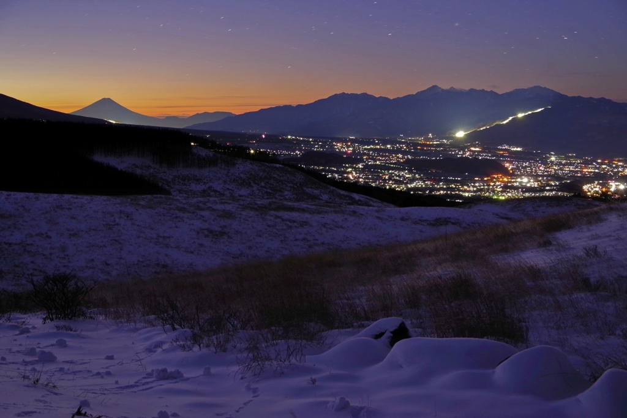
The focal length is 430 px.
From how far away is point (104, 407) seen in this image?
3.65m

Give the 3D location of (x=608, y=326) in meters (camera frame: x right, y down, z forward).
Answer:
(3.71, 1.48, 5.36)

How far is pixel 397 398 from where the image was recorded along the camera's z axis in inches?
146

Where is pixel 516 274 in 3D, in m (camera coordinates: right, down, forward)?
(4.05, 1.31, 8.49)

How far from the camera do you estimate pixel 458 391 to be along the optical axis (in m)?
3.67

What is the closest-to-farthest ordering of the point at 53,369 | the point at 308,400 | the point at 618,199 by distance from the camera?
the point at 308,400, the point at 53,369, the point at 618,199

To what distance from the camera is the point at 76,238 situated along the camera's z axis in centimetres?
2316

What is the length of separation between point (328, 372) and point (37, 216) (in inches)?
983

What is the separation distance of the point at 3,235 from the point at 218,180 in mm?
30660

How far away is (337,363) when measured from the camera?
15.6ft

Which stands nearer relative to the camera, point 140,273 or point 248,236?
point 140,273

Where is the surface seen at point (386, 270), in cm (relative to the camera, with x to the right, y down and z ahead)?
(217, 185, 1271)

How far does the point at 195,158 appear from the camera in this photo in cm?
5700

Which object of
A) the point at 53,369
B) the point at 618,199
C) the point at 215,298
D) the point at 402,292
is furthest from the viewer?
the point at 618,199

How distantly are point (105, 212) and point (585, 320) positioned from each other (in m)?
26.5

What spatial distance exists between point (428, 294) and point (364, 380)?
3.96m

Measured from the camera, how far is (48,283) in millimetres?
9414

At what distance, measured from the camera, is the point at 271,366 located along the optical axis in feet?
15.5

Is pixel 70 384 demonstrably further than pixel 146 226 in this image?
No

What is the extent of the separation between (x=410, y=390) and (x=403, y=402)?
0.80ft

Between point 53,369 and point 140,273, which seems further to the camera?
point 140,273

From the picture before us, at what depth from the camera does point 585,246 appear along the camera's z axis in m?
10.2

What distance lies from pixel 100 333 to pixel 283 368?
414 cm
